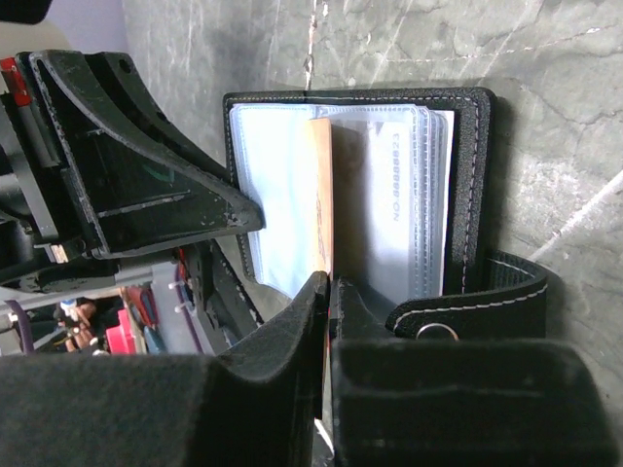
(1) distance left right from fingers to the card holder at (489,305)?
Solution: Right: 3.8 centimetres
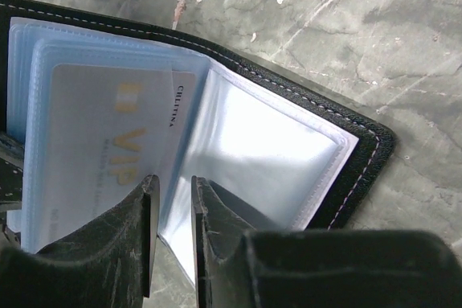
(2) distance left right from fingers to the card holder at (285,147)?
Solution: Right: 3.9 centimetres
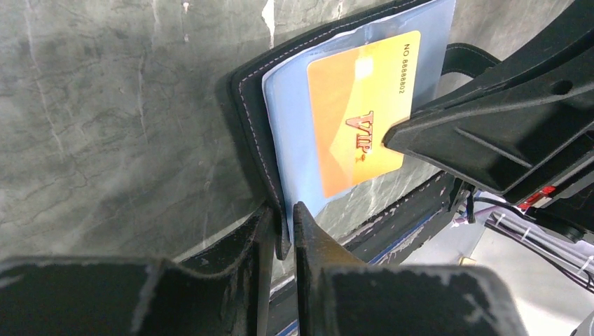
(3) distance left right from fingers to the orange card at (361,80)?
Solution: Right: 3.6 centimetres
